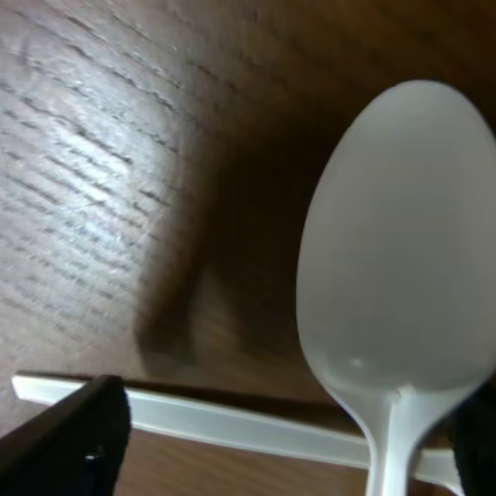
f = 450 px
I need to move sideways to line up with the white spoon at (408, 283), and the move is 2.1 cm right.
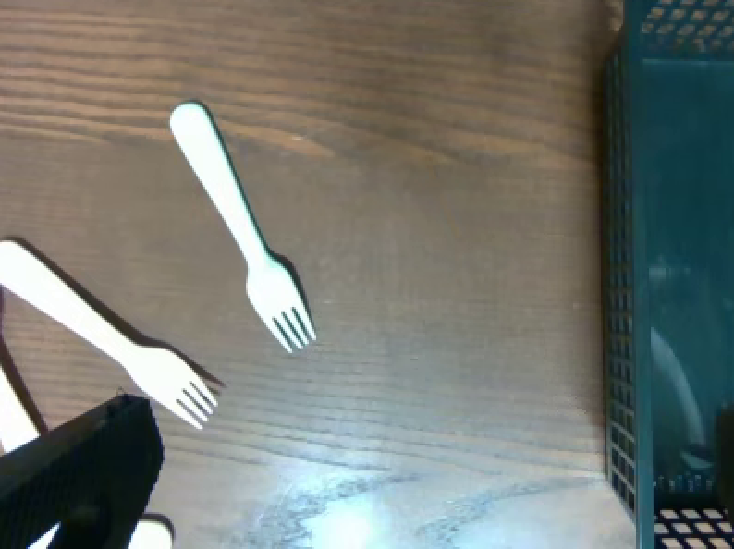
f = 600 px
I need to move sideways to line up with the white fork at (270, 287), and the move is 9.1 cm left.
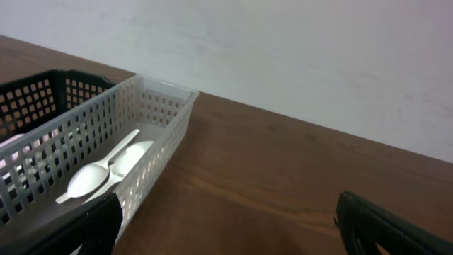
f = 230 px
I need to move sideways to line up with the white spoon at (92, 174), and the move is 16.9 cm left.
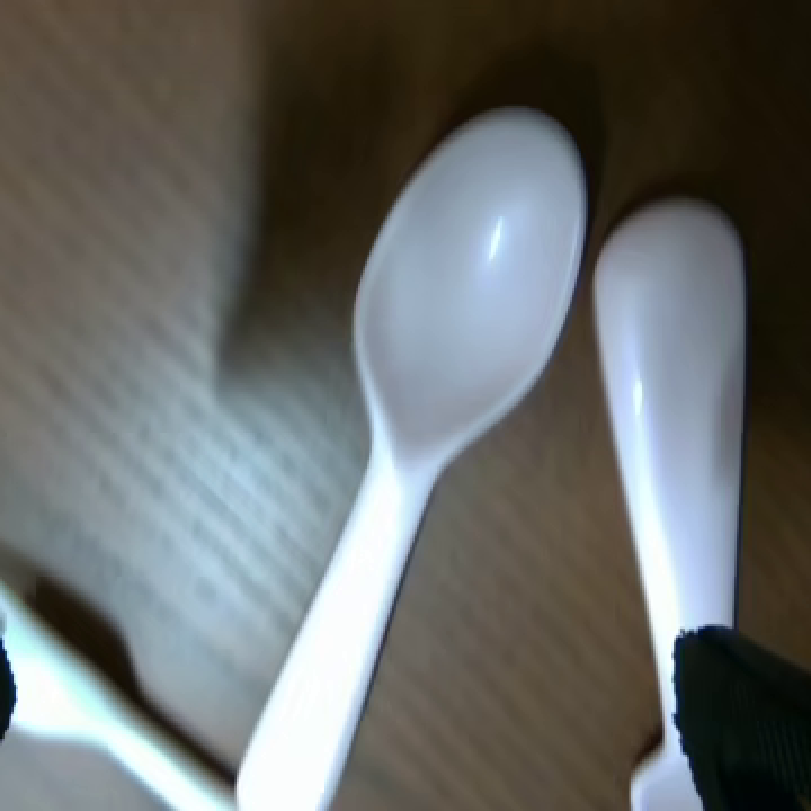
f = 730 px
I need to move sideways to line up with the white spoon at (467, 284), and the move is 2.3 cm right.
